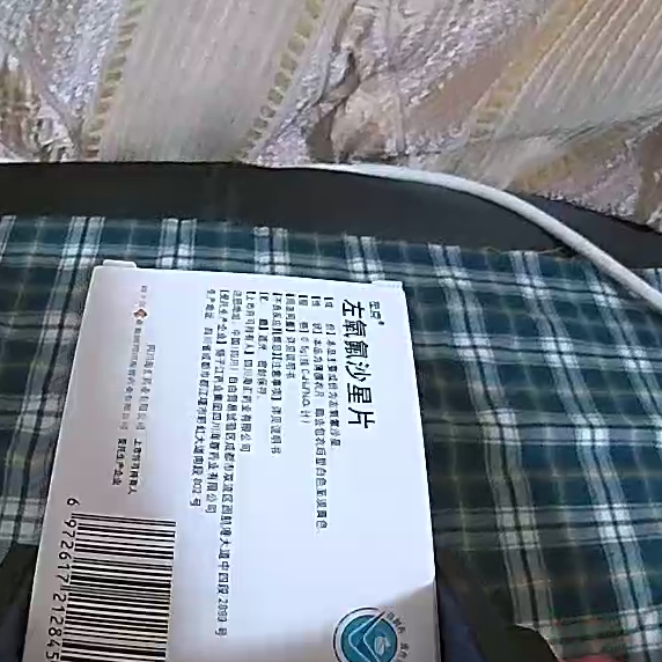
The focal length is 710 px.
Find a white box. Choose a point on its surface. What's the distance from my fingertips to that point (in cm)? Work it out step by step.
Where the fingertips would meet: at (230, 556), depth: about 13.1 cm
White box: at (232, 548), depth: about 10.8 cm
Ahead = object depth - fingertip depth = 10.8 - 13.1 = -2.3 cm
Right of the fingertips: about 0.0 cm
Down from the fingertips: about -0.7 cm
Total distance = sqrt(ahead^2 + right^2 + down^2) = sqrt((-2.3)^2 + 0.0^2 + (-0.7)^2) = 2.4 cm
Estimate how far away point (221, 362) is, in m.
0.127
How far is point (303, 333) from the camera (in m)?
0.131
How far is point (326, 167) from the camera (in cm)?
32.2
